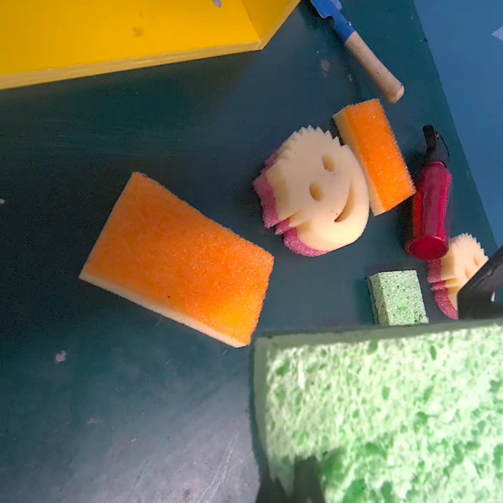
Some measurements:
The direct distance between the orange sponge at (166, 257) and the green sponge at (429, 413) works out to 17cm.
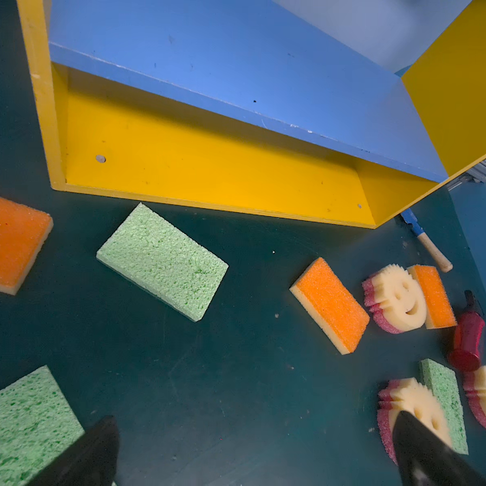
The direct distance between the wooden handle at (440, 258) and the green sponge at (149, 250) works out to 57cm.
